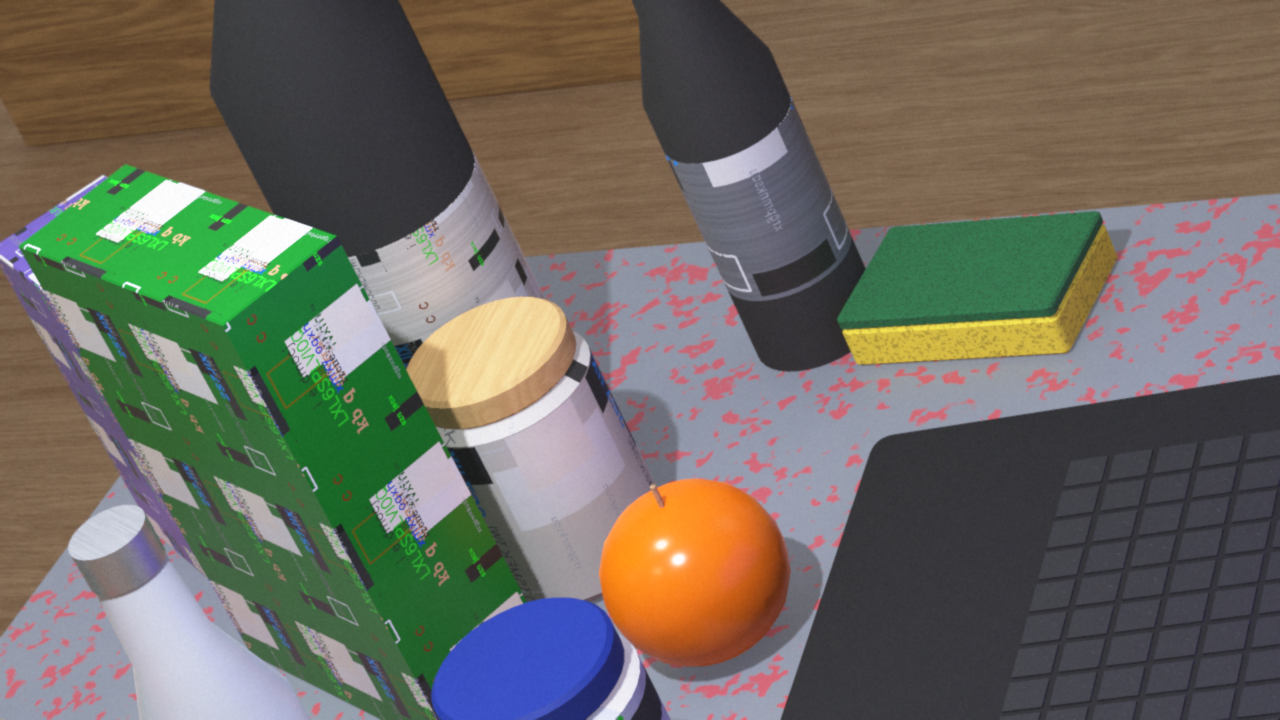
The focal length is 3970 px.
The scene depth at the jar located at (533, 439) is 1.63 meters.
The real-world distance between the box located at (277, 434) and the sponge located at (978, 289) is approximately 0.34 meters.
Along the camera's viewing axis, the box located at (277, 434) is 1.54 meters out.
The real-world distance between the surface at (1016, 213) and the jar located at (533, 439) is approximately 1.59 meters.
Weighing the sponge located at (978, 289) against the surface at (597, 11) for camera distance, the nearer is the sponge located at (978, 289).
Between the surface at (373, 685) and the surface at (67, 498), the one that lies farther from the camera is the surface at (67, 498).
